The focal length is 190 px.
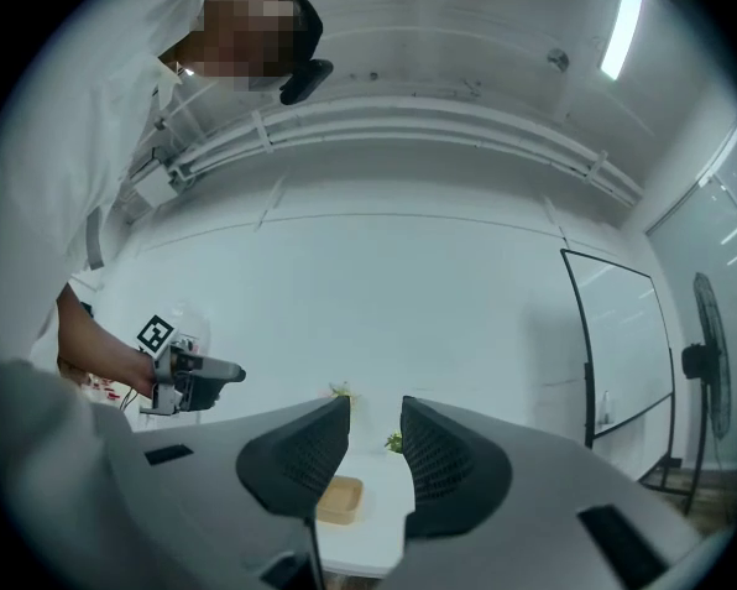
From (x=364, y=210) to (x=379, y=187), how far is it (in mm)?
331

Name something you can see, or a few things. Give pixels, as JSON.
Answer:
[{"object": "container", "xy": [338, 501]}]

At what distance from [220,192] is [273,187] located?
0.913m

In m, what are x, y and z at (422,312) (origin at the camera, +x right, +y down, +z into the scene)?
(0.287, 0.092, 0.962)

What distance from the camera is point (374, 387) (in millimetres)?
827

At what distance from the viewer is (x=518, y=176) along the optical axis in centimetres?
151.6

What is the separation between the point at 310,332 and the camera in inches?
38.34

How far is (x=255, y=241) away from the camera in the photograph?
132.5 cm

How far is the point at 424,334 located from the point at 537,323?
2.359ft

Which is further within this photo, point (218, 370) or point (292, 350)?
point (292, 350)

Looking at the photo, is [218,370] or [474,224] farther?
[474,224]

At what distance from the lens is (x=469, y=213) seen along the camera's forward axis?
49.50 inches

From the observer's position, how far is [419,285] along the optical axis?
1032 mm

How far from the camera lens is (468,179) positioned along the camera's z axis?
57.55 inches

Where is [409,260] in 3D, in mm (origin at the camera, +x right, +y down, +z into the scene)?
(252, -213, 1110)

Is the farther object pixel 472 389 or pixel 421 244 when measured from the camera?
pixel 421 244

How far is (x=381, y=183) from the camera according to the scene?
148.3 cm

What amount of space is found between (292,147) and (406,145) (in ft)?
4.769
